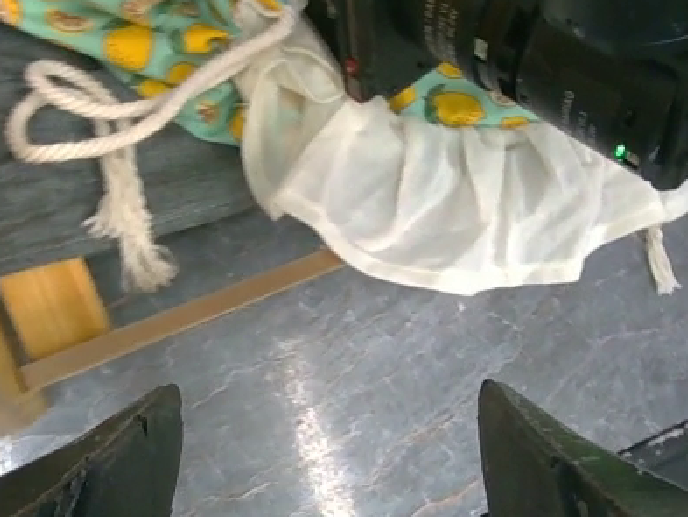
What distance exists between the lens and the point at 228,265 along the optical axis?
377mm

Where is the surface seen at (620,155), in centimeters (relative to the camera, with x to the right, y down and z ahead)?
(8.1, -3.0, 20.3)

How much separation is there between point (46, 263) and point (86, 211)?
0.027 m

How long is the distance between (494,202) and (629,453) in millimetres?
242

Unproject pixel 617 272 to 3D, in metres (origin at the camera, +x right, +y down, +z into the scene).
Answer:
(0.187, 0.010, 0.471)

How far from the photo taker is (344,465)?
382 millimetres

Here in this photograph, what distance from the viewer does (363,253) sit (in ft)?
0.957

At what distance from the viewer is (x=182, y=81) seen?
0.915ft

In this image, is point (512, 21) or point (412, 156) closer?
point (512, 21)

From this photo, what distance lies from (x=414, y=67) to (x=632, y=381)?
0.303 metres

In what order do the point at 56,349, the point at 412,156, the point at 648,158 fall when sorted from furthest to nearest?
the point at 412,156 → the point at 56,349 → the point at 648,158

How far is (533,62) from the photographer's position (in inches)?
8.17

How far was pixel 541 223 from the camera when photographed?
323mm

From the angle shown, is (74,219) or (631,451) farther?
(631,451)

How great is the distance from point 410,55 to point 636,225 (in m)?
0.157

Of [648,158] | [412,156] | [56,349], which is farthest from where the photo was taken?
[412,156]

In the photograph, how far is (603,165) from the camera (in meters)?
0.331

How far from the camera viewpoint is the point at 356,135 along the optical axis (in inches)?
11.09

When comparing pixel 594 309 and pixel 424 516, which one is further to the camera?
pixel 594 309

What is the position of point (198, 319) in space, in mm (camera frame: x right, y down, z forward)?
(-57, 24, 270)

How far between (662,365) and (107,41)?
1.329 ft

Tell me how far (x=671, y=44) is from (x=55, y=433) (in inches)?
12.15

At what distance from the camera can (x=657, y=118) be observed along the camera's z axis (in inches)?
7.28
